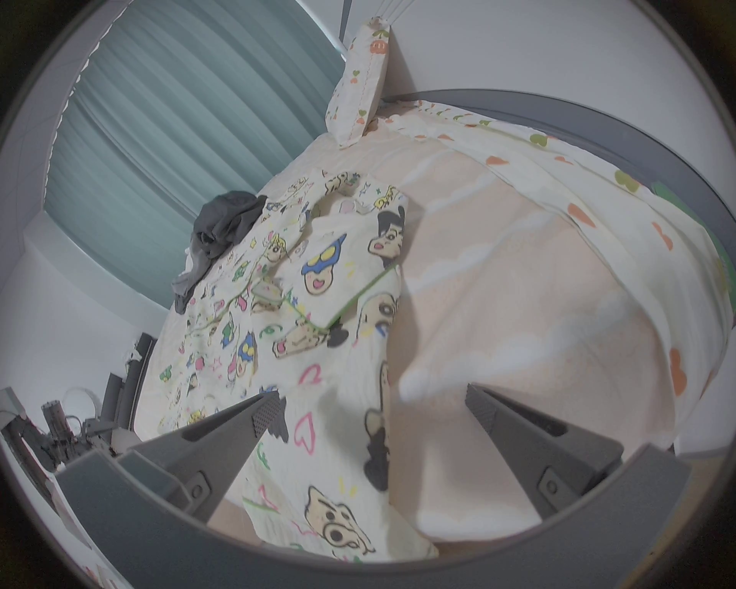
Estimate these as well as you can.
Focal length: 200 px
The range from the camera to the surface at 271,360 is 14.6 centimeters.
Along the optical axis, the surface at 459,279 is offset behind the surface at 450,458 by 4.4 centimeters.
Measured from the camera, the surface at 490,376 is 8.1 centimeters away.
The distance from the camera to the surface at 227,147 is 104.5 centimeters.
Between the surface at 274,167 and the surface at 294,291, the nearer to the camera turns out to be the surface at 294,291.
